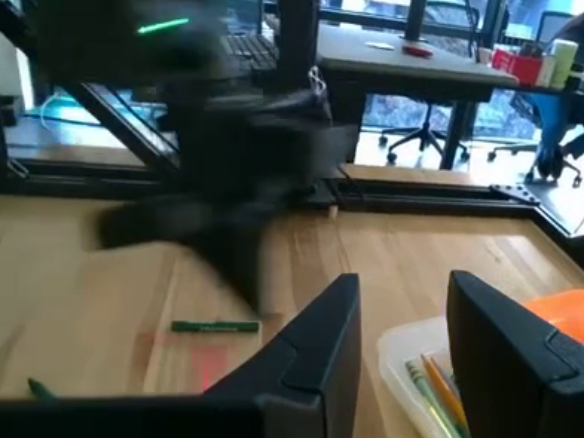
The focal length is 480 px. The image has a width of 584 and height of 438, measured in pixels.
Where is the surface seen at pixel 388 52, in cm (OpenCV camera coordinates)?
(22.4, -38.4, 108.8)

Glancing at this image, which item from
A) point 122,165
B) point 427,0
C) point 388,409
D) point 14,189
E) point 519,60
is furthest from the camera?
point 519,60

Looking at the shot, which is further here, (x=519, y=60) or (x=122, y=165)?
(x=519, y=60)

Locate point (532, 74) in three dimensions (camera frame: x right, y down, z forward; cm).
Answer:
(117.3, -70.4, 221.0)

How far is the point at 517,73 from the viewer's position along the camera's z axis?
221.7cm

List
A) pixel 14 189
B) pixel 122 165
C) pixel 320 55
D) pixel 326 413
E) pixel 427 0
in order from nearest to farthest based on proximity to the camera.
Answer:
pixel 326 413 → pixel 14 189 → pixel 122 165 → pixel 320 55 → pixel 427 0

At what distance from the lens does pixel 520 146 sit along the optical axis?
11.464 feet

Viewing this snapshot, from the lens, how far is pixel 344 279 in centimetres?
9.9

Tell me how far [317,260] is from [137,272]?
18.6cm

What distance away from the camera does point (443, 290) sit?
51.4 cm

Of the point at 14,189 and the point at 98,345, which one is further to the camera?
the point at 14,189

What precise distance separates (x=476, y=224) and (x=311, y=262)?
0.272 metres

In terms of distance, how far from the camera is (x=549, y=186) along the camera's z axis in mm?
3191

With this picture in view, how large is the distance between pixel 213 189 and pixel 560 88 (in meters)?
2.429

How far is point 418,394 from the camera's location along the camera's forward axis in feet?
1.234

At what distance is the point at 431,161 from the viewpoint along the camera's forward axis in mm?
3384

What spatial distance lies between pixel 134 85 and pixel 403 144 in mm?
3502

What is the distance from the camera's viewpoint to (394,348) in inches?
15.95

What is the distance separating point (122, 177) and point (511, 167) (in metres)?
3.369

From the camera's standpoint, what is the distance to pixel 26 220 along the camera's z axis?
1.883 feet

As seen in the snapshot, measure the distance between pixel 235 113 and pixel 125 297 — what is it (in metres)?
0.249

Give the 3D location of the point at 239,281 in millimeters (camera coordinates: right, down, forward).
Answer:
(-32, 40, 319)

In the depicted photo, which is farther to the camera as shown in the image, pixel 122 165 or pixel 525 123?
pixel 525 123
